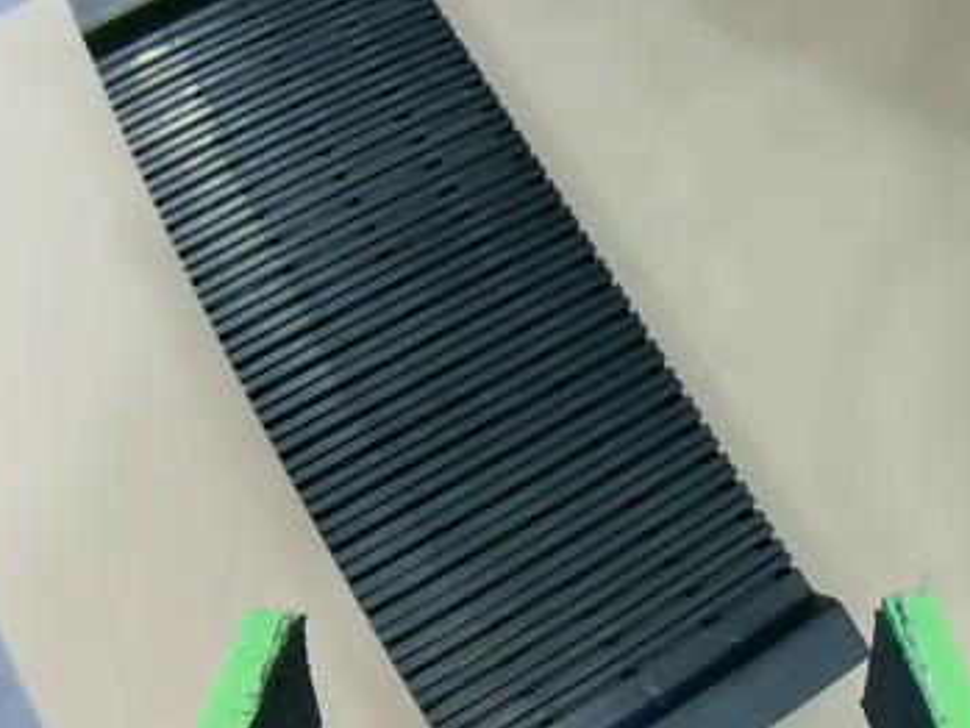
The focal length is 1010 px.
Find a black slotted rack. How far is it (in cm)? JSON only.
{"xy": [587, 607], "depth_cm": 43.0}
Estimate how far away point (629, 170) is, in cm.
52.5
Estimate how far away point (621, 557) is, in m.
0.439
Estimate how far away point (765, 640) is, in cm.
43.6
